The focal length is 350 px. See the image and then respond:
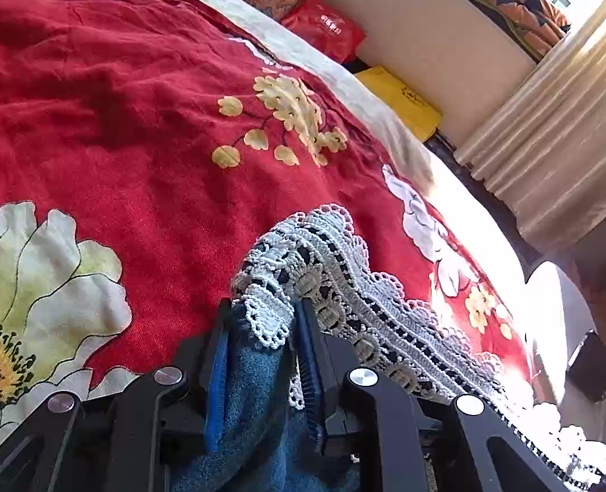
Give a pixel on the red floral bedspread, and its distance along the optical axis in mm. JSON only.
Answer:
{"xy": [81, 119], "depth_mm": 171}

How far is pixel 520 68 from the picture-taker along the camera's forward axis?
1053 millimetres

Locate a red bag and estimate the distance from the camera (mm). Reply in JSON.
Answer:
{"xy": [330, 28], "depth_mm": 1233}

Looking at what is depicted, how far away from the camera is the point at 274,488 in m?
0.103

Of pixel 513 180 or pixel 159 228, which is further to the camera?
pixel 513 180

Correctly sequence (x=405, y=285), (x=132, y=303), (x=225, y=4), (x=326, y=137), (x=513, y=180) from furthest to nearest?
1. (x=513, y=180)
2. (x=225, y=4)
3. (x=326, y=137)
4. (x=405, y=285)
5. (x=132, y=303)

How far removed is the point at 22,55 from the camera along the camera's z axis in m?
0.164

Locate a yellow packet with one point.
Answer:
(401, 105)

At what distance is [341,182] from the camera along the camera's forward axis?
0.255m

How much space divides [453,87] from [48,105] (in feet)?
4.829

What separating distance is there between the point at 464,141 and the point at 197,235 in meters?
1.460

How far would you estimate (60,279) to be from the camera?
12.8cm

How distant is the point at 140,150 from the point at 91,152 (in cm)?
2.9

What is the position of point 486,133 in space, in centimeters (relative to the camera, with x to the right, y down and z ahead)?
(71.3, -41.3, 116.4)

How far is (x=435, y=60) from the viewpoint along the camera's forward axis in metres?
1.250

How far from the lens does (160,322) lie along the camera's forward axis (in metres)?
0.139

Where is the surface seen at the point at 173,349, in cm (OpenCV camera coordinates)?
(-5.2, 4.3, 13.3)

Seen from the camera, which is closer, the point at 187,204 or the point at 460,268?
the point at 187,204

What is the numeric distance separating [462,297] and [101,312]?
0.798 ft

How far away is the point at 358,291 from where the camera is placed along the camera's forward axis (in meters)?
0.132
